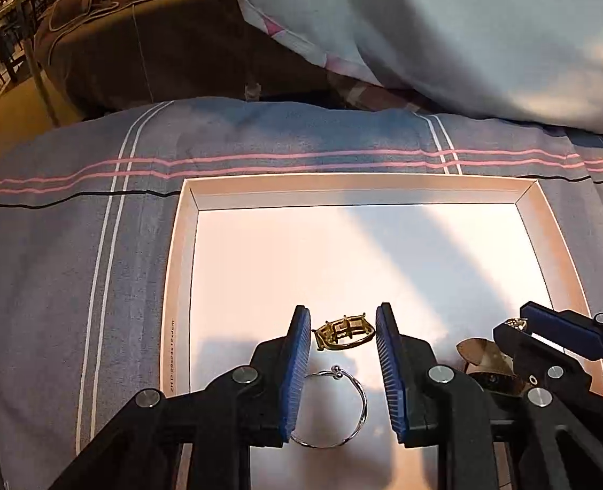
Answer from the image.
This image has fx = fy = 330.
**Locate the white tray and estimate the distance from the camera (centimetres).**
x=182, y=275, 20.5 centimetres

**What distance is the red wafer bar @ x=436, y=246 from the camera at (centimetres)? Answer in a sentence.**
I can't spot any red wafer bar.

